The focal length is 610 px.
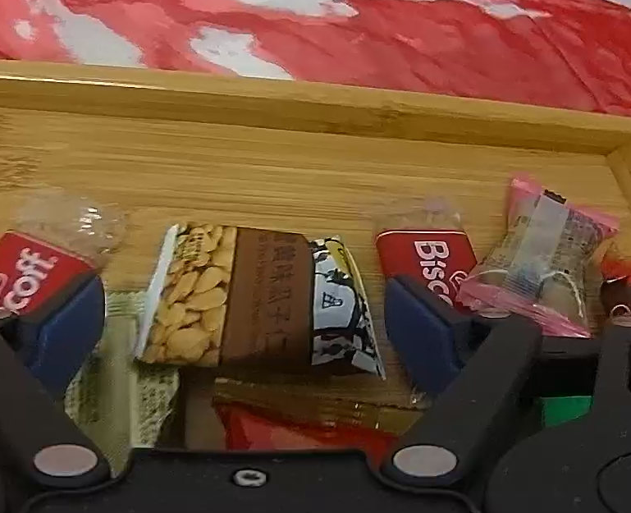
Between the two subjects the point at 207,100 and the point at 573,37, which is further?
the point at 573,37

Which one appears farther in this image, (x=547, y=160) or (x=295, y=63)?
(x=295, y=63)

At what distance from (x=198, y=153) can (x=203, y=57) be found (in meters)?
0.083

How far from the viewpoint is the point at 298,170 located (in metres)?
0.231

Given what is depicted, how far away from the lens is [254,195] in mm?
220

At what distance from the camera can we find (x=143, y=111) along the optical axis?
0.753 ft

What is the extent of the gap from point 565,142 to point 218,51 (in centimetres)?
17.5

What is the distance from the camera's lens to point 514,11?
0.394 metres

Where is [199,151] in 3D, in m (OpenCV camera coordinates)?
(-0.044, -0.039, 0.228)

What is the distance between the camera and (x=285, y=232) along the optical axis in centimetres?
19.3

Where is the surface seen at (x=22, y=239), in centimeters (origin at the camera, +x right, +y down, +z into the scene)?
(-9.3, -0.3, 18.1)

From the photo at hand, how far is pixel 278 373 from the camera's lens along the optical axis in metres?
0.163

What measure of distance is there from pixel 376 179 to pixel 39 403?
0.589ft

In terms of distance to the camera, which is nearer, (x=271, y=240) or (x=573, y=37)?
(x=271, y=240)

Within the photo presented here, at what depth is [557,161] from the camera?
0.260 metres

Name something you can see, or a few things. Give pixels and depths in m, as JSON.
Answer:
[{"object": "peanut packet", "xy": [253, 300], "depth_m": 0.175}, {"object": "bamboo tray", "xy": [253, 103], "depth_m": 0.233}]

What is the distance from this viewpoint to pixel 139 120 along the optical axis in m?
0.231

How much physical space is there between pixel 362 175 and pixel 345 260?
57mm
